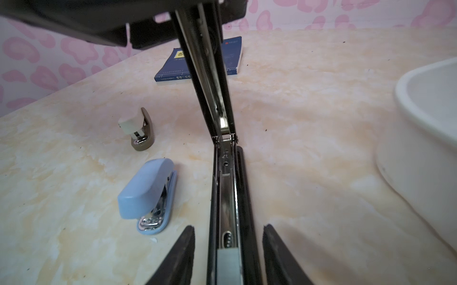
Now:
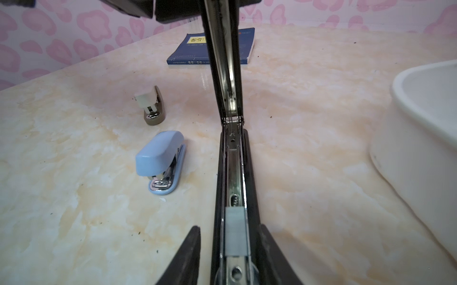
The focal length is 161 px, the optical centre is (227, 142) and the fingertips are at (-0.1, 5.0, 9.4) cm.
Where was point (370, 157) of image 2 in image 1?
[378, 169]
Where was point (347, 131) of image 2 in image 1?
[348, 139]
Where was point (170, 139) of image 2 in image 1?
[157, 170]
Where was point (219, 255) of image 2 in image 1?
out of view
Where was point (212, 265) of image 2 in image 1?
out of view
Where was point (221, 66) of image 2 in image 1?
[206, 86]
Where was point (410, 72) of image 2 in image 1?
[413, 75]
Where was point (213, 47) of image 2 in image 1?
[195, 69]
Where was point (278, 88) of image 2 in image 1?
[271, 97]
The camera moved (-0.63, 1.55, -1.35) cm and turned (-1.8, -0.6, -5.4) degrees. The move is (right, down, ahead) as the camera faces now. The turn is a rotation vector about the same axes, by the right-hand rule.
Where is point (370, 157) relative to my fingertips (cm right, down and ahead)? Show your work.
In image 1: (378, 169)
Lens distortion: small
Without the rotation = (378, 169) rotated by (1.8, 0.6, 5.4) degrees = (377, 178)
Disparity in y = 178 - 157 = 21 px
Pixels from centre = 178 - 142 = 36 px
Depth = (focal length * move down - pixels from centre * move ahead) / disparity = (161 * 1.55 - 36 * (-1.35)) / 21 = (249.55 - (-48.6)) / 21 = 298.15 / 21 = 14.2 cm
Right of the camera ~ 12.8 cm
Down from the camera ~ 1.2 cm
From the fingertips = (right, down, depth) - fingertips = (12.8, 1.2, 14.2) - (-0.1, 5.0, 9.4) = (12.9, -3.8, 4.8) cm
Would closing now pinch that exact spot? no
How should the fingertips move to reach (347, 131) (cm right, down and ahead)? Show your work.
In image 1: (348, 139)
Lens distortion: small
Without the rotation = (348, 139) rotated by (1.8, 0.6, 5.4) degrees = (351, 145)
Disparity in y = 145 - 131 = 14 px
Pixels from centre = 145 - 142 = 3 px
Depth = (focal length * move down - pixels from centre * move ahead) / disparity = (161 * 1.55 - 3 * (-1.35)) / 14 = (249.55 - (-4.05)) / 14 = 253.6 / 14 = 18.1 cm
Right of the camera = (x - centre x) * depth / focal length = (347 - 227) * 18.1 / 161 = 13.5 cm
Down from the camera = (y - centre y) * depth / focal length = (131 - 142) * 18.1 / 161 = -1.2 cm
From the fingertips = (right, down, depth) - fingertips = (13.5, -1.2, 18.1) - (-0.1, 5.0, 9.4) = (13.6, -6.2, 8.7) cm
Would closing now pinch that exact spot? no
